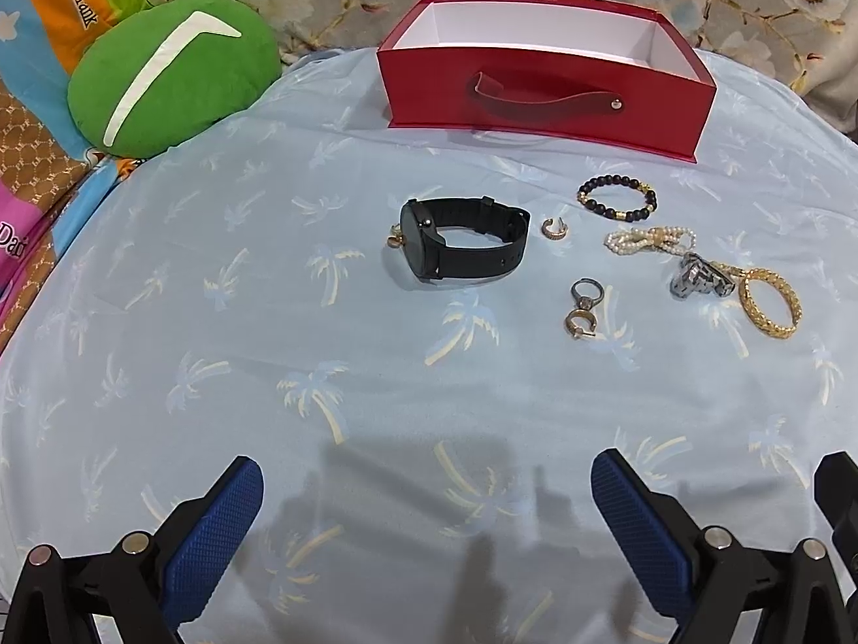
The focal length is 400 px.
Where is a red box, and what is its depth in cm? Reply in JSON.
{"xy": [555, 65], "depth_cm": 28.1}
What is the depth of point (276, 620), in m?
0.146
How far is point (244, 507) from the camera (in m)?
0.096
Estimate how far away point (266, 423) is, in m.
0.206
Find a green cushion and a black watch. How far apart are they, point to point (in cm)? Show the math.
Green cushion: pixel (207, 74), depth ≈ 45.5 cm
Black watch: pixel (432, 259), depth ≈ 22.9 cm
Offset across the image ≈ 49.2 cm
Depth offset = 45.5 - 22.9 = 22.6 cm
Straight-line distance = sqrt(offset across the image^2 + depth offset^2) = sqrt(49.2^2 + 22.6^2) = 54.1 cm
